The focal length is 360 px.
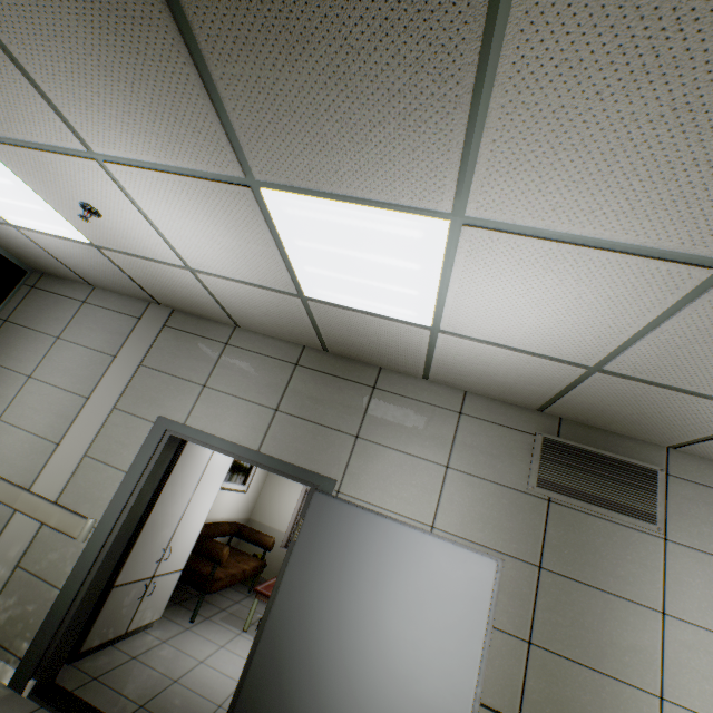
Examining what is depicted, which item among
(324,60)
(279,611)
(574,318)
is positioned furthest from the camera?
(279,611)

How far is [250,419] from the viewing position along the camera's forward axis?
3.38 meters

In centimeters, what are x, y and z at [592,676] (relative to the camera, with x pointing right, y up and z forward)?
(158, -214, 239)

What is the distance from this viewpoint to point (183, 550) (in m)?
4.31

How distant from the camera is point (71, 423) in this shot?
355 centimetres

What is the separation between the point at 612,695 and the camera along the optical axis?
7.67 ft

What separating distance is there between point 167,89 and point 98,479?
131 inches

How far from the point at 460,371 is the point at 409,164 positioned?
1.87 m

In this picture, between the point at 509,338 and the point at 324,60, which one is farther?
the point at 509,338

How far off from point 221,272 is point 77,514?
251 centimetres

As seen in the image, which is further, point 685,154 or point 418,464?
point 418,464

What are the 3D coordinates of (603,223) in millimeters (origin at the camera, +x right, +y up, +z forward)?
(912, 492, 1317)

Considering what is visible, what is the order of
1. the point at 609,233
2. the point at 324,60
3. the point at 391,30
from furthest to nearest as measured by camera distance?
the point at 609,233
the point at 324,60
the point at 391,30

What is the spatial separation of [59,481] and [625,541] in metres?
4.81

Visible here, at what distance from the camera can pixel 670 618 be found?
8.09ft

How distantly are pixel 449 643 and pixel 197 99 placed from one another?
3123 mm

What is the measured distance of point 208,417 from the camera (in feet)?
11.3

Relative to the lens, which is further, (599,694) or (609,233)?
(599,694)

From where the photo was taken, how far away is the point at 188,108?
148 cm

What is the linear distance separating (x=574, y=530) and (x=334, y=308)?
8.20 feet

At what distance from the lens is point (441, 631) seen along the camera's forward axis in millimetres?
2223

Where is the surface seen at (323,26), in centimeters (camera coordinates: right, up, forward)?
(-10, 98, 105)

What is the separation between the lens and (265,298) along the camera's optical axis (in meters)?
2.89
